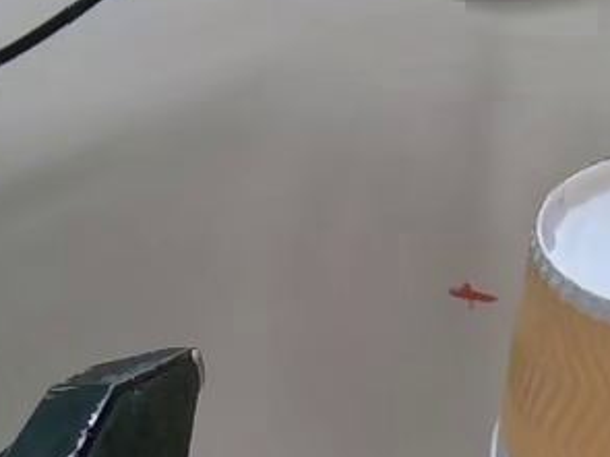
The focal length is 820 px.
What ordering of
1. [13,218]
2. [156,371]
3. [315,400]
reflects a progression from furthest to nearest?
[13,218] > [315,400] > [156,371]

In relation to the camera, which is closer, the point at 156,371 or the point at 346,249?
the point at 156,371

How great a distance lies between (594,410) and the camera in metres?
0.17

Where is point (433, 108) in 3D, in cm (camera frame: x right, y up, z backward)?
(5.8, 5.3, -36.9)

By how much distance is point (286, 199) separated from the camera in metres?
0.33

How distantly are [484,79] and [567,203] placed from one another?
22.0cm

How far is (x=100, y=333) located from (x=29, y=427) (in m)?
0.22

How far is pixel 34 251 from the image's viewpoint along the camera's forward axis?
0.33m

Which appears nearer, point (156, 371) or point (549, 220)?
point (156, 371)

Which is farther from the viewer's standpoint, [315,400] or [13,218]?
[13,218]

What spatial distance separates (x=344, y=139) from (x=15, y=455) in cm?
29.9

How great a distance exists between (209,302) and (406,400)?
0.274 ft

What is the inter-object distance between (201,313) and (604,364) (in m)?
0.16

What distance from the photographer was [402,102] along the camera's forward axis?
1.238 ft

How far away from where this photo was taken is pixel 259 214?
32.7 centimetres

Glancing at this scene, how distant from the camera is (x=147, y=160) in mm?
367

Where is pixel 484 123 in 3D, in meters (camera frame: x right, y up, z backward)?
(0.078, 0.046, -0.354)

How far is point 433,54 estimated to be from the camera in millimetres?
407

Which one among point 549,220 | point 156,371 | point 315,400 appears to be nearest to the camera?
point 156,371

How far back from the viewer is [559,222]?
0.17 m

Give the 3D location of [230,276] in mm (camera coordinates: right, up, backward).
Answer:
(-27, -18, -300)

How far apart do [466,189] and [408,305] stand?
0.07 metres

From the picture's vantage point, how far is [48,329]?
0.29m
